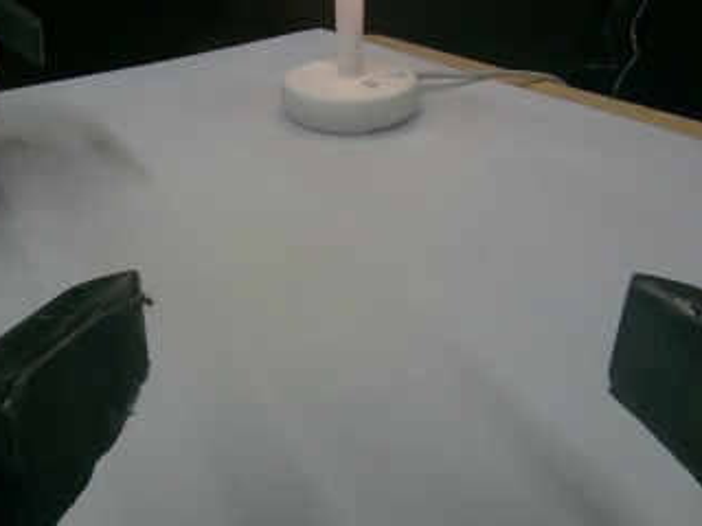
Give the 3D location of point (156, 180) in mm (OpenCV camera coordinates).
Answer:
(-136, -58, 327)

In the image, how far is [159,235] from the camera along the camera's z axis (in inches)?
10.86

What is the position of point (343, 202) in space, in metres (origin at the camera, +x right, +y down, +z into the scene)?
(-0.005, -0.038, 0.303)

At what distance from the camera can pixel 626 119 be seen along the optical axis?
406mm

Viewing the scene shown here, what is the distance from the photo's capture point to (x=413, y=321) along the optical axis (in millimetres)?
222

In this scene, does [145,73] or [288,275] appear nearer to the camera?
[288,275]

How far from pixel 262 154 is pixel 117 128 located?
0.468 ft

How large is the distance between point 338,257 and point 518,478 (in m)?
0.14

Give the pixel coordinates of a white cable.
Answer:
[490, 75]

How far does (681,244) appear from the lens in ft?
0.88

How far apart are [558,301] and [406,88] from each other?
22.6 centimetres

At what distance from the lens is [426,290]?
23.9cm

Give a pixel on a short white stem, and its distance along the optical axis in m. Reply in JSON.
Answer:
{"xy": [349, 38], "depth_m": 0.380}

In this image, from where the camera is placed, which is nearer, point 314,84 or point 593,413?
point 593,413

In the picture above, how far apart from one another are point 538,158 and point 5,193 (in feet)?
1.23

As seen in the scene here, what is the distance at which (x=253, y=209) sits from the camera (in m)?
0.30

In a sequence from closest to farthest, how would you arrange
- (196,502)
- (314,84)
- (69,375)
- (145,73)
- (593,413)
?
(69,375) < (196,502) < (593,413) < (314,84) < (145,73)

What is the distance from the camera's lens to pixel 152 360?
0.20 meters

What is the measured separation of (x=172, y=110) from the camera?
428 millimetres
